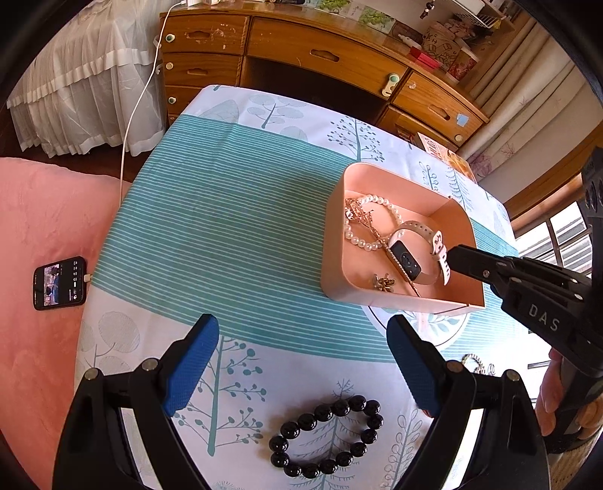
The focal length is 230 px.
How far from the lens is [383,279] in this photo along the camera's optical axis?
0.216 metres

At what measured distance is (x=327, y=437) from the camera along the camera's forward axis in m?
0.152

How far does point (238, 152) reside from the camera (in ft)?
0.760

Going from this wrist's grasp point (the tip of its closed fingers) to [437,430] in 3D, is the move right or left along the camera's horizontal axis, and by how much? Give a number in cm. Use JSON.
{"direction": "right", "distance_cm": 3.9}

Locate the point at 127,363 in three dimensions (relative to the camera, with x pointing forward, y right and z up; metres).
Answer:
(0.134, -0.140, -0.087)

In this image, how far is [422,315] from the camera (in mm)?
217

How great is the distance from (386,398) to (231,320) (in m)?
0.158

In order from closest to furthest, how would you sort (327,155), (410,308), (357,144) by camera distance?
(410,308) → (327,155) → (357,144)

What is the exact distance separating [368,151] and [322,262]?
0.186 metres

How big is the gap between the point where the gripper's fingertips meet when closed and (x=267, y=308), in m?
0.058

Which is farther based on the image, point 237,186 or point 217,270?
point 237,186

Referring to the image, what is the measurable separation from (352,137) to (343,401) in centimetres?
31.7

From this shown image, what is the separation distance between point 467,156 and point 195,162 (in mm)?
927

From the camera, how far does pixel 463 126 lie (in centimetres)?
57.2

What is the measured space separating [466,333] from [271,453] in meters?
0.257

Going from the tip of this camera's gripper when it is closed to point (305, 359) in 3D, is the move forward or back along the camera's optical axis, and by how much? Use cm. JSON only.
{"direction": "forward", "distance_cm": 4.4}

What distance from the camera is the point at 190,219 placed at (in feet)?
0.630

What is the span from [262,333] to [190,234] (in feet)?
0.344

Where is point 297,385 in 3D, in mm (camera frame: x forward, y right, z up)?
(165, -2, -104)

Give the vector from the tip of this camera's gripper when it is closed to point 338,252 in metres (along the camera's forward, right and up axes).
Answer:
(0.040, 0.029, 0.037)

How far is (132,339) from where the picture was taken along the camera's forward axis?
0.143 meters

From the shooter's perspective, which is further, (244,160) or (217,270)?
(244,160)

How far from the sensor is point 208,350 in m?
0.099

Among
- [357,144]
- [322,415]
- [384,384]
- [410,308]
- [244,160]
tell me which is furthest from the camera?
[357,144]

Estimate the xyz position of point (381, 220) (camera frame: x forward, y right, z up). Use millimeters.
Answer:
(244, 90, 39)

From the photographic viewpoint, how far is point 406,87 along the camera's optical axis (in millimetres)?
527

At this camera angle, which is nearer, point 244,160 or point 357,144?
point 244,160
